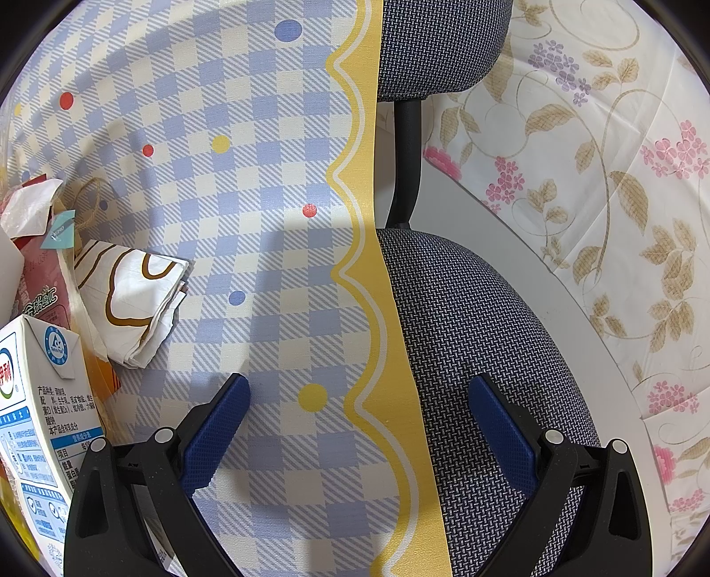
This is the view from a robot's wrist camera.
Of point (179, 193) and point (573, 420), which sits deeper in the scene?
The farther one is point (179, 193).

Need depth of point (290, 471) from the camera.
Approximately 92 millimetres.

Quick sanity check: point (370, 298) more than 68 millimetres out from the camera? Write 1 for yes and 0 for no.
1

How far is it from point (179, 193) over to point (370, 298)?
It comes to 151 millimetres.

Estimate how far from the lens point (490, 468) is.
It's 91 millimetres away.

what is distance of point (519, 156) to the camera
It's about 224 millimetres away.

